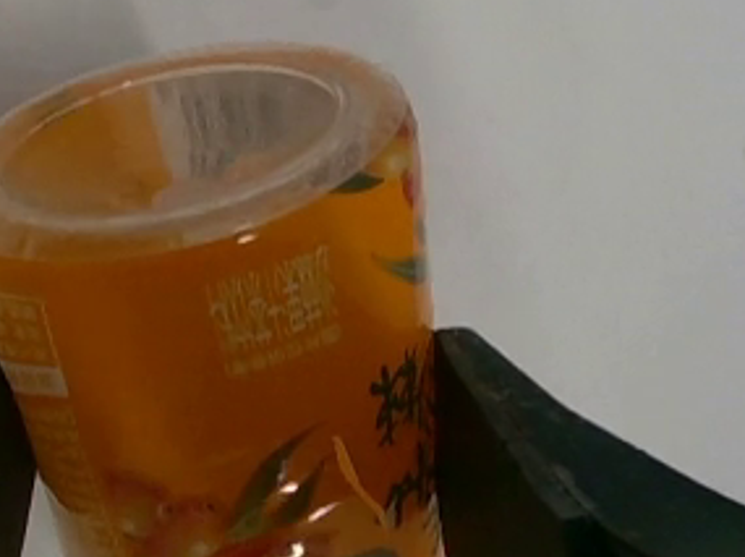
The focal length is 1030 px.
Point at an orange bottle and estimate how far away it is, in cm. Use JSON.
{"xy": [210, 393], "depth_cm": 11.3}
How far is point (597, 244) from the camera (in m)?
0.295
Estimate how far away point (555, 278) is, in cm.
29.1
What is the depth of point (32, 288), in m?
0.111
